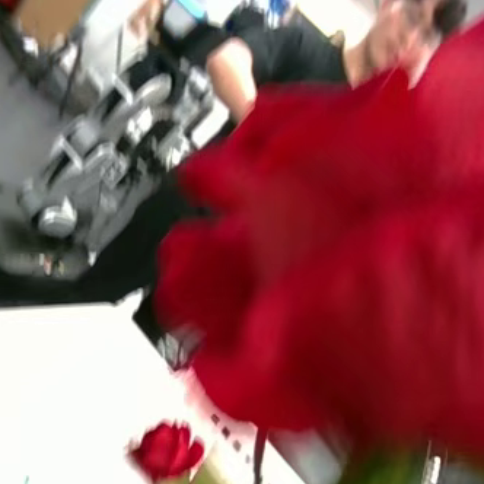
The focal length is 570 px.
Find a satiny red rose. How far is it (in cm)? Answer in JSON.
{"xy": [162, 451], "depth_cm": 72.8}
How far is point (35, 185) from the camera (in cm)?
237.4
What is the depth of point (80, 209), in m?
2.494
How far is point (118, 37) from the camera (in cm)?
469.7
